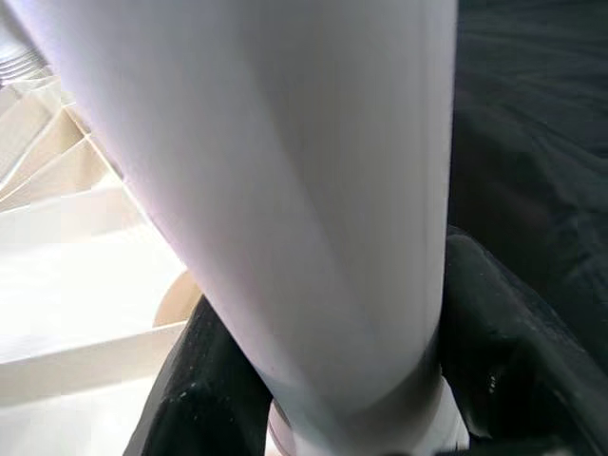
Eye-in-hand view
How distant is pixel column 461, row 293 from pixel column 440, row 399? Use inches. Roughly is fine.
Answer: 1 in
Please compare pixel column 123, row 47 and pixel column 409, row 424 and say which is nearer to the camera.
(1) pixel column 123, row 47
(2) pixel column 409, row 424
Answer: (1)
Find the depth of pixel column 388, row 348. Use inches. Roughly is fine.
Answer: 2 in
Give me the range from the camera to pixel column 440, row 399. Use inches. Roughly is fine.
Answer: 3 in
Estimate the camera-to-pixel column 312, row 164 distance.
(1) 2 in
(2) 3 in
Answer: (1)
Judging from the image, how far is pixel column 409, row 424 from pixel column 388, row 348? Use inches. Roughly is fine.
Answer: 1 in
